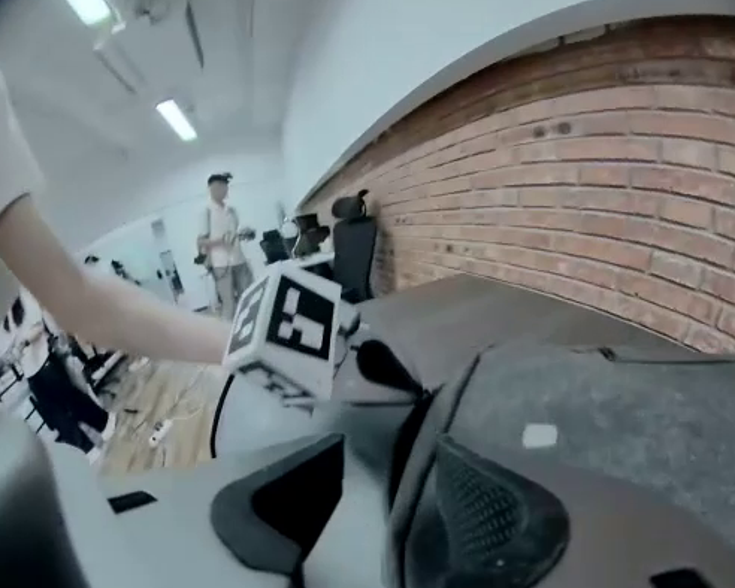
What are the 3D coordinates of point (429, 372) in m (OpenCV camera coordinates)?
(0.099, 0.126, 0.339)

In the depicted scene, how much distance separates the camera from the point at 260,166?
145.78 inches

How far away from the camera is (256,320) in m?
0.135

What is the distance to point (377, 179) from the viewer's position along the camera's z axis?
1.316 metres

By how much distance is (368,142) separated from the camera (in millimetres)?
1199

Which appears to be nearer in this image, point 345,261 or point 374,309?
point 374,309

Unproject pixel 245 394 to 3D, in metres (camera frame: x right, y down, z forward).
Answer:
(-0.221, 0.173, 0.356)

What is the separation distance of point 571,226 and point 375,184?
3.694ft

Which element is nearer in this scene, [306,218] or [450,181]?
[450,181]

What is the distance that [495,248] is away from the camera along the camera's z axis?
2.234 ft

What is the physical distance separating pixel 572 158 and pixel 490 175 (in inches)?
10.36

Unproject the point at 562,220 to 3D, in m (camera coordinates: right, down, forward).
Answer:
(0.485, -0.206, 0.452)

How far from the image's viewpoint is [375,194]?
1.377m

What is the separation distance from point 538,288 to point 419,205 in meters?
0.651

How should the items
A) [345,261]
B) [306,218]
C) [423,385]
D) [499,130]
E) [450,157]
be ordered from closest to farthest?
[423,385], [499,130], [450,157], [345,261], [306,218]

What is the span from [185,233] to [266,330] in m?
4.790

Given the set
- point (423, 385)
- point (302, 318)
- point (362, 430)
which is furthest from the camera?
point (423, 385)

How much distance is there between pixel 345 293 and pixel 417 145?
77.5 cm

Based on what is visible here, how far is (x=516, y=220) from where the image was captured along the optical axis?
584 mm

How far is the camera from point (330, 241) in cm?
216.5

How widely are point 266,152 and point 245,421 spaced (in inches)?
182.44

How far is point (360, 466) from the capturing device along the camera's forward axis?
0.672ft

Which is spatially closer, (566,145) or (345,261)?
(566,145)
